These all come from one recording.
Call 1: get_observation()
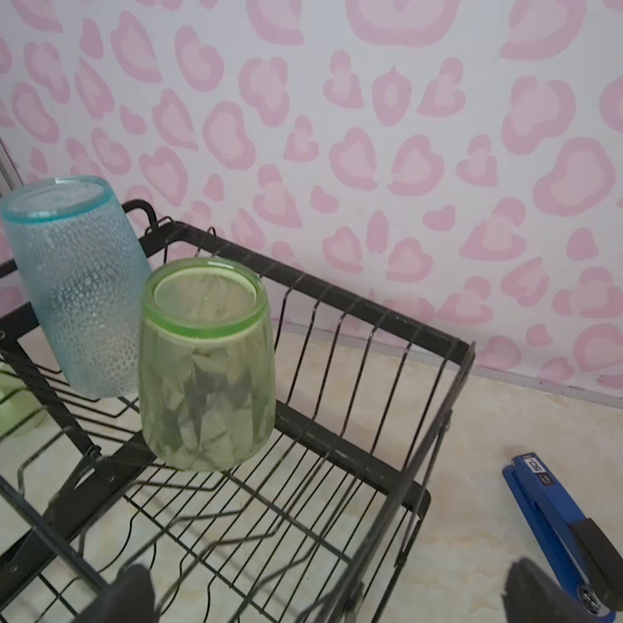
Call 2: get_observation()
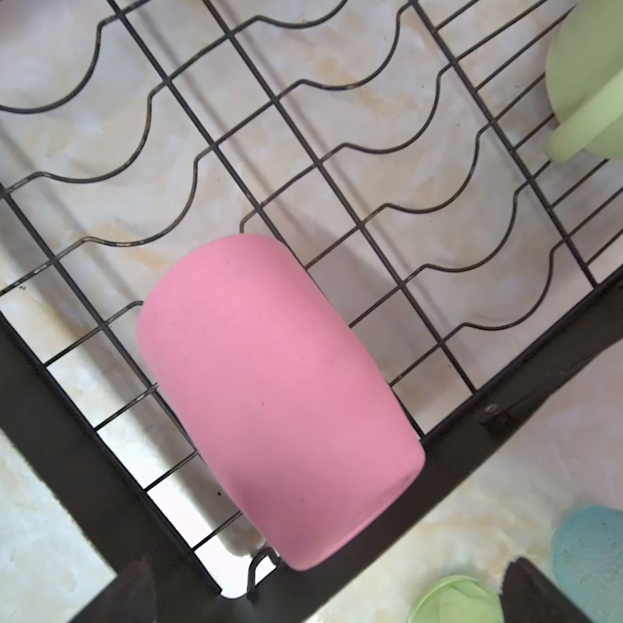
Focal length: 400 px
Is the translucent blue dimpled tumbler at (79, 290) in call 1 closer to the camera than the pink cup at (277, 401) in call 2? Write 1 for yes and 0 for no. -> 0
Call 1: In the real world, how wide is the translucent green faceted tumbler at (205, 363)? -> Roughly 6.8 centimetres
